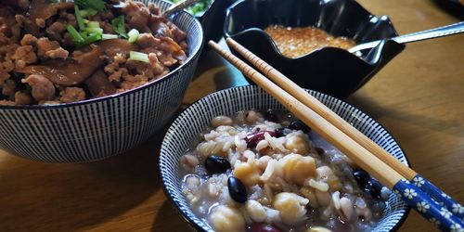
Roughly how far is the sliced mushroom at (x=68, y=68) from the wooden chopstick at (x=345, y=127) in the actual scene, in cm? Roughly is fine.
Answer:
14 cm.
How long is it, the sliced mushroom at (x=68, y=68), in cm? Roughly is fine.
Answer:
4 cm.
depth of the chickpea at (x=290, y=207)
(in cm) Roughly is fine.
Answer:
27 cm.
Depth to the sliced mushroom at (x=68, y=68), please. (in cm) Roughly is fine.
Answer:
31 cm.
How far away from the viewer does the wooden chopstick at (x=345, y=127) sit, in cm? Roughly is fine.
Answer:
29 cm.
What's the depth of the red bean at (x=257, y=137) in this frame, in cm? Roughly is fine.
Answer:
31 cm.
